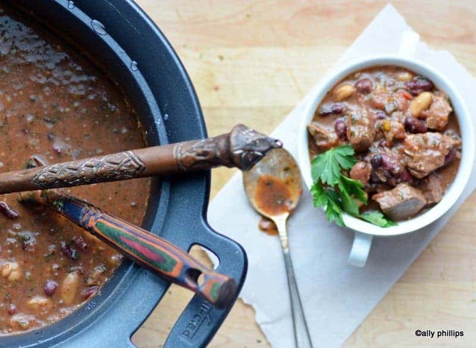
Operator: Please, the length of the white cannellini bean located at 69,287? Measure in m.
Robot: About 0.021 metres
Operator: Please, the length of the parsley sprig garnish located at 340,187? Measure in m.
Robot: About 0.065 metres
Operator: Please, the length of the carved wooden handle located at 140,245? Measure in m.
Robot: About 0.135 metres
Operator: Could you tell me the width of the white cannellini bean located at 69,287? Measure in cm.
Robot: About 1.1 centimetres
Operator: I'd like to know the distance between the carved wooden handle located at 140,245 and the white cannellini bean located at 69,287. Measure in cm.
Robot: About 9.2 centimetres
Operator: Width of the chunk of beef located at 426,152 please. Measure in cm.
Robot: About 2.7 centimetres
